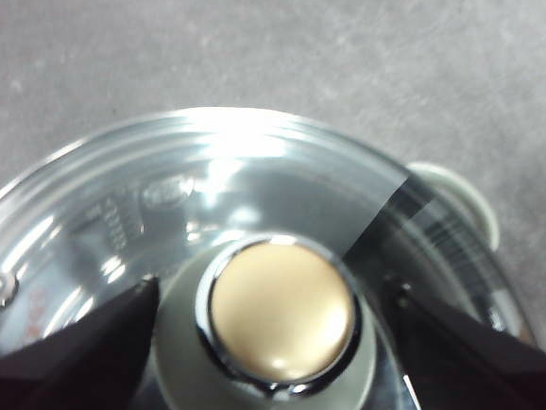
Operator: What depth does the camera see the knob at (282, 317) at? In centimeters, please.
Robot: I'd estimate 11.4 cm.
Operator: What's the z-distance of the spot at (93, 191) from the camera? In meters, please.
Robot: Depth: 0.198 m.
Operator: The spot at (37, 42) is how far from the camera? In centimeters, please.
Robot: The spot at (37, 42) sits about 41.3 cm away.
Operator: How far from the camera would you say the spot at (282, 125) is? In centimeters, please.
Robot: It's roughly 22.7 cm from the lens.
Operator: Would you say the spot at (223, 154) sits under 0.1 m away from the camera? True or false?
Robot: false
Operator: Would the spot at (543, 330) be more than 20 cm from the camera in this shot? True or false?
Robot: true
